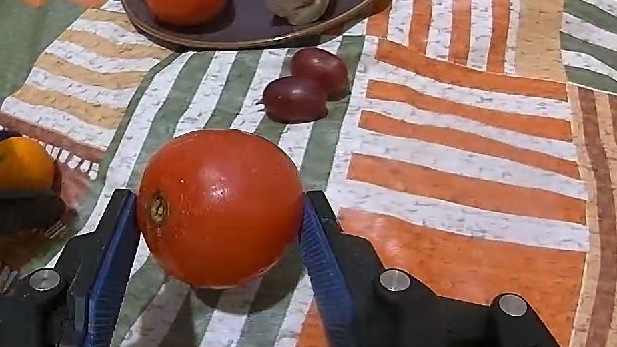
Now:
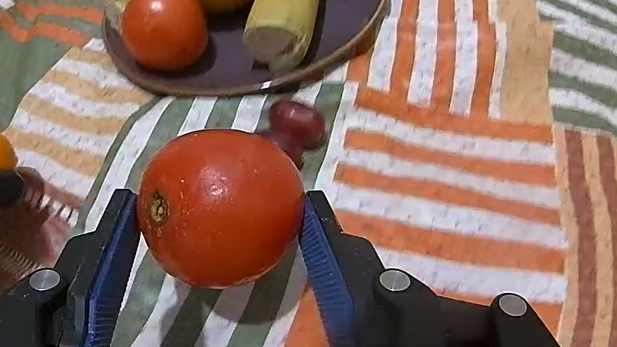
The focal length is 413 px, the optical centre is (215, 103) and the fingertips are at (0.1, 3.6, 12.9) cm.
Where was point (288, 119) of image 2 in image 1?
[311, 66]
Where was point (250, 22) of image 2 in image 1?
out of view
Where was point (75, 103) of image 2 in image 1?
[93, 60]
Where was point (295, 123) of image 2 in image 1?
[320, 70]
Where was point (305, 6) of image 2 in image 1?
out of view
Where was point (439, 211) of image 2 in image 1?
[462, 159]
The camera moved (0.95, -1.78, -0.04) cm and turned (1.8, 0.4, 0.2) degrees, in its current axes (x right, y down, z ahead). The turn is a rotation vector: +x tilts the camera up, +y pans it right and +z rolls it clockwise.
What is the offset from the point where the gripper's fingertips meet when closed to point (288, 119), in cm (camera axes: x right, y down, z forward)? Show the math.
Match in image 1: (311, 66)
Lens distortion: small
Corrected for the turn = (311, 66) rotated by (-1.8, -0.4, -0.2) degrees = (308, 79)
Shift in y = 79 - 119 = -40 px
Pixels from centre = 79 - 103 = -24 px
Depth = (focal length × move down - pixels from centre × move ahead) / shift = (413 × (-1.78) - (-24) × (-0.04)) / (-40) = (-735.14 - 0.96) / (-40) = -736.1 / (-40) = 18.4 cm
Right of the camera = (x - centre x) × depth / focal length = (288 - 215) × 18.4 / 413 = 3.3 cm
Down from the camera = (y - centre y) × depth / focal length = (119 - 103) × 18.4 / 413 = 0.7 cm
Offset = (right, down, depth) - fingertips = (3.3, 0.7, 18.4) - (0.1, 3.6, 12.9) = (3.2, -2.9, 5.5) cm
Between the fingers? no
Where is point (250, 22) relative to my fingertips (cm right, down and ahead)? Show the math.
Match in image 1: out of view, so can't triangulate
Depth ≈ 20.3 cm
Right of the camera = (x - centre x) × depth / focal length = (250 - 215) × 20.3 / 413 = 1.7 cm
Down from the camera = (y - centre y) × depth / focal length = (22 - 103) × 20.3 / 413 = -4.0 cm
Offset = (right, down, depth) - fingertips = (1.7, -4.0, 20.3) - (0.1, 3.6, 12.9) = (1.6, -7.6, 7.4) cm
Between the fingers? no
